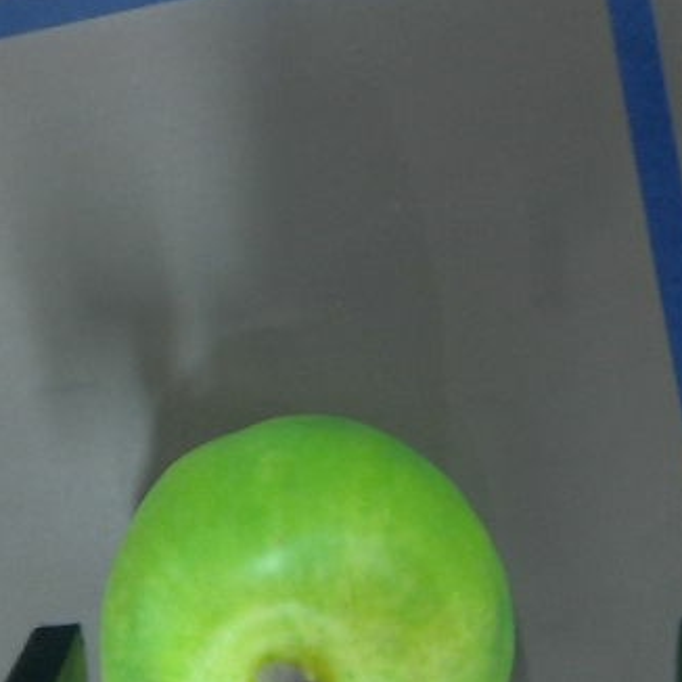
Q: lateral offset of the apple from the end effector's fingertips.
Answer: Left 1.1 centimetres
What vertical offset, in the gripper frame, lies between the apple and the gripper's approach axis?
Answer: Up 0.2 centimetres
